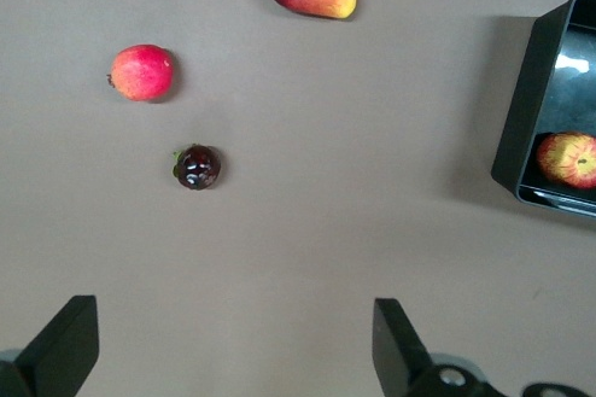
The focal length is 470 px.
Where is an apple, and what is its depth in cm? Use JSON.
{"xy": [574, 161], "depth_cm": 55.9}
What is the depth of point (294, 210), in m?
0.67
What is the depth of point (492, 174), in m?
0.63
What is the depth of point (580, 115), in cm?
61.4
